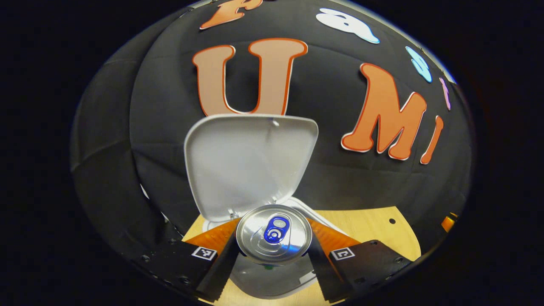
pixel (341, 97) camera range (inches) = 11.4
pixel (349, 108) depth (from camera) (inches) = 11.8
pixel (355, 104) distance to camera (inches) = 11.4
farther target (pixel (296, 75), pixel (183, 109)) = pixel (183, 109)
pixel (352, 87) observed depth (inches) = 10.6
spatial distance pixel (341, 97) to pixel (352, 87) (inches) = 1.9
